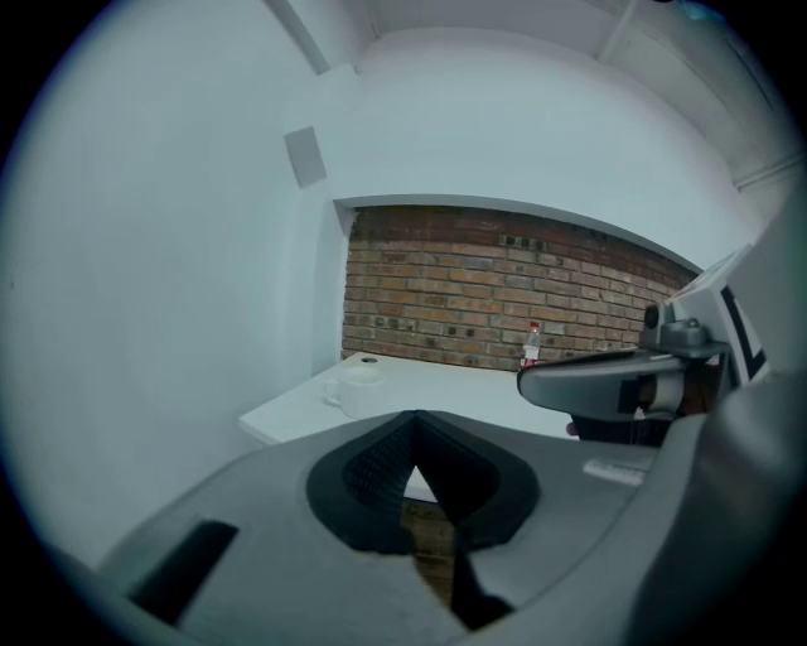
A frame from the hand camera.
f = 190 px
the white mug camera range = 364 millimetres
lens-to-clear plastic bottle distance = 637 millimetres
